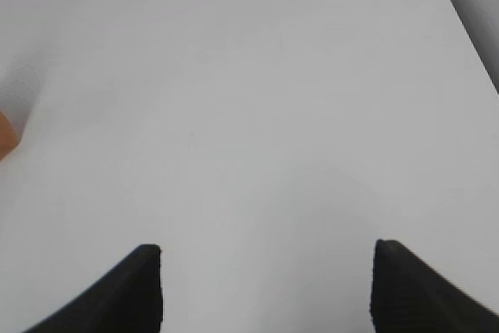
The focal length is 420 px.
Camera view: the bottle seen at (2, 134) left or right of the gripper?
1: right
2: left
2
How far is it, along the gripper's heading, from the fingertips to the bottle seen at (2, 134)?
1: 32.0 cm
2: 17.1 cm
1
